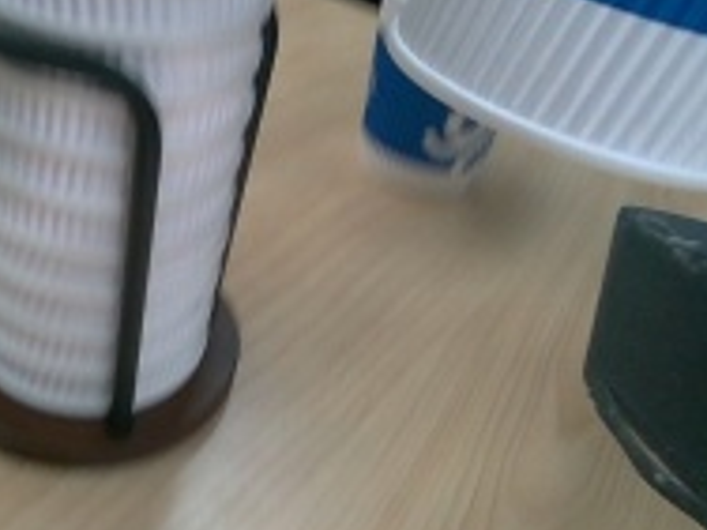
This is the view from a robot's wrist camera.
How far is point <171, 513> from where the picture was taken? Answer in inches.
9 inches
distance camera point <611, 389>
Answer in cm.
10 centimeters
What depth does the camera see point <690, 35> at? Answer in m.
0.14 meters
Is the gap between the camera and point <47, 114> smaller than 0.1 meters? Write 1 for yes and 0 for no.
0
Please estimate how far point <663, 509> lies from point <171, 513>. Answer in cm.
16 centimeters
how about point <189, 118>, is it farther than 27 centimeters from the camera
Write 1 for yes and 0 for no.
0
